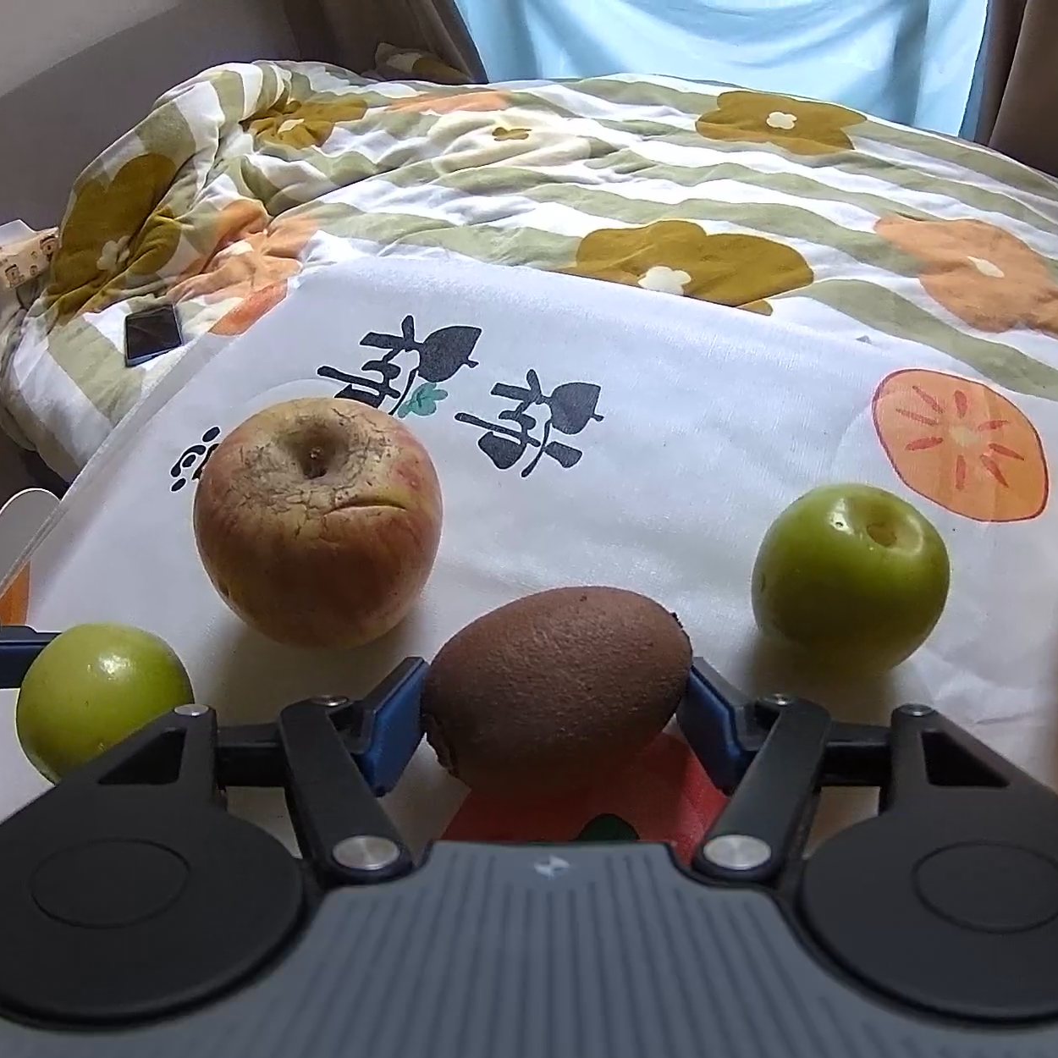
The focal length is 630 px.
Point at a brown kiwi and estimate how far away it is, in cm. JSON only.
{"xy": [557, 686], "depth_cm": 11.8}
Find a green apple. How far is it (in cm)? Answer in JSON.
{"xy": [853, 567], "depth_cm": 13.7}
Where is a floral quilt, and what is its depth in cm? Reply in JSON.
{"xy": [266, 173], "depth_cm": 83.3}
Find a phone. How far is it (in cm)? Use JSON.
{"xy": [152, 330], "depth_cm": 68.5}
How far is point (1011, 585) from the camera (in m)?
0.172
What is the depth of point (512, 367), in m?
0.256
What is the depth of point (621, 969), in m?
0.042
